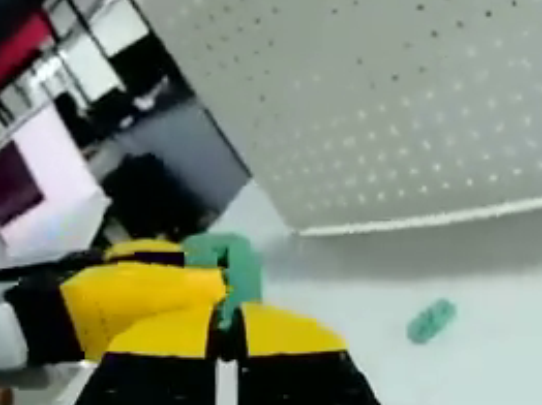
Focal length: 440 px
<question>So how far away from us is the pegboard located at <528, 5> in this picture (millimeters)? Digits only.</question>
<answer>271</answer>
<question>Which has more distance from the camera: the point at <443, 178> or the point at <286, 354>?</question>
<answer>point at <443, 178></answer>
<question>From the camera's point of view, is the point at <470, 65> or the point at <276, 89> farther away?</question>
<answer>point at <276, 89></answer>
